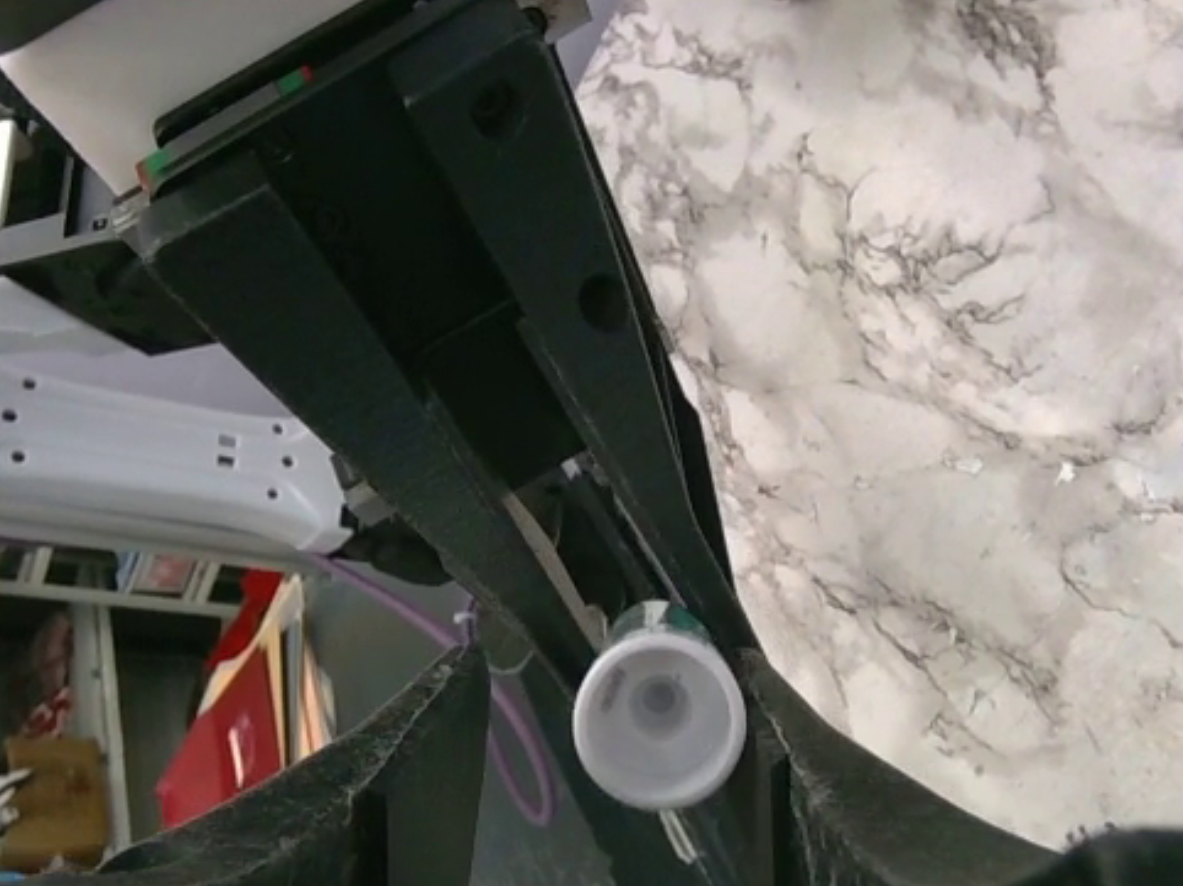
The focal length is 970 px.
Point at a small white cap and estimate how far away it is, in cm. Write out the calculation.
Pixel: (658, 705)
Opposite edges: (658, 631), (658, 808)
Apparent size = 808 - 631 = 177 px
True size ≈ 2.3 cm
Depth = focal length × true size / apparent size = 970 × 2.3 / 177 = 12.6 cm
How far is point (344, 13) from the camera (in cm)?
13.9
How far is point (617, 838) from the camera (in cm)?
52.8
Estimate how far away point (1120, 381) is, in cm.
35.2
